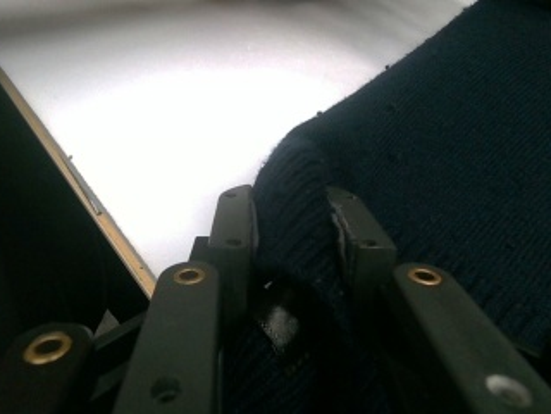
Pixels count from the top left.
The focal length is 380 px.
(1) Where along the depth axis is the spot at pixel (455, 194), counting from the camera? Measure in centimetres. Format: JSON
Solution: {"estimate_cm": 10.9}
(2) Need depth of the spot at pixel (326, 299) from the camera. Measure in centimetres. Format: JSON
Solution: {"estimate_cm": 7.8}
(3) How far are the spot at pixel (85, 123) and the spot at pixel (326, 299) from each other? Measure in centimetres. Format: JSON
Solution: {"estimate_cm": 12.6}
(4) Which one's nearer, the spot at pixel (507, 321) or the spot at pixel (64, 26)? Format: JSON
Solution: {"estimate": "spot at pixel (507, 321)"}
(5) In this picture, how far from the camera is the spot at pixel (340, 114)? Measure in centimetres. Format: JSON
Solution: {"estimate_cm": 13.5}
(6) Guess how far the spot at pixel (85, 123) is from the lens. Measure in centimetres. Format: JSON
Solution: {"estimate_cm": 15.0}
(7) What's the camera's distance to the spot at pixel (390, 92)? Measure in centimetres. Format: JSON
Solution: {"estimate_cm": 14.8}
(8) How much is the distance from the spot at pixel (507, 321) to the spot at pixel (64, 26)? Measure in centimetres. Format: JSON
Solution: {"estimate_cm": 21.9}
